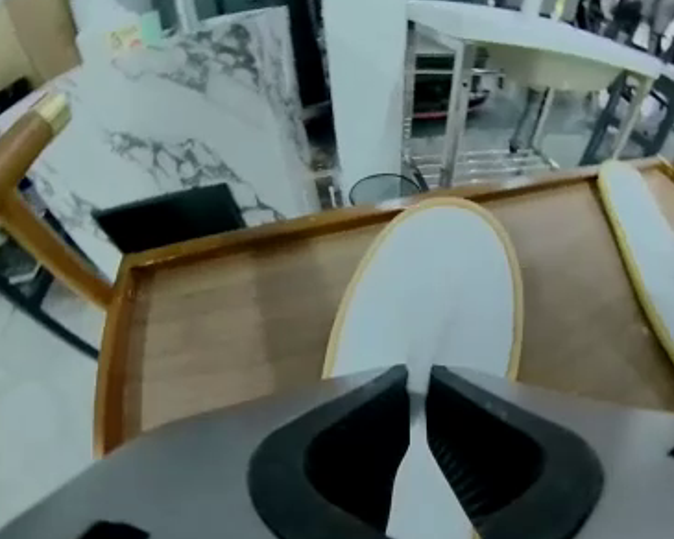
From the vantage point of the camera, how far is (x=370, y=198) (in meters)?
0.950

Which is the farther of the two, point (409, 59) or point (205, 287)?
point (409, 59)

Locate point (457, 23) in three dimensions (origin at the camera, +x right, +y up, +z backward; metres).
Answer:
(0.200, 0.464, -0.369)

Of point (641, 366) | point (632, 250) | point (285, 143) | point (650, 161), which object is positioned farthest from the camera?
point (285, 143)

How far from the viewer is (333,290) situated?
0.626 feet

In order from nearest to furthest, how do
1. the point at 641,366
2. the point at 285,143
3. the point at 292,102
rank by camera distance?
the point at 641,366
the point at 285,143
the point at 292,102

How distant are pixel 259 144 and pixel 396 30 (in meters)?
0.535

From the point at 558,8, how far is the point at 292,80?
816mm

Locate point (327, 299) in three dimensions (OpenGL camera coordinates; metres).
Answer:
(-0.006, -0.020, -0.188)

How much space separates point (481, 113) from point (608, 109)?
2.164 feet

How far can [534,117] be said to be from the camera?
836 mm

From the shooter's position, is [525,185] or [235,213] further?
[235,213]

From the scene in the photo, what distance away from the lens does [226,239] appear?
8.30 inches

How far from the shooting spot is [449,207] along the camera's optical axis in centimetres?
18.0

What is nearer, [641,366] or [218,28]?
[641,366]

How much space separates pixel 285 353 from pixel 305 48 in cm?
107.9

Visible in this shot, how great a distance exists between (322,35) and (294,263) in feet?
3.441

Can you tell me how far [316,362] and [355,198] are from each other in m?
0.814

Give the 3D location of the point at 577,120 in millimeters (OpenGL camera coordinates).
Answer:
(1467, 928, -1167)

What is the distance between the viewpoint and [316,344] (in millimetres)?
174

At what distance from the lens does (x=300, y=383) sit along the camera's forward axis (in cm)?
16.3

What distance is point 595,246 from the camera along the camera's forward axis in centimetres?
17.6

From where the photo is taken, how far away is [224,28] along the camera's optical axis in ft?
0.812
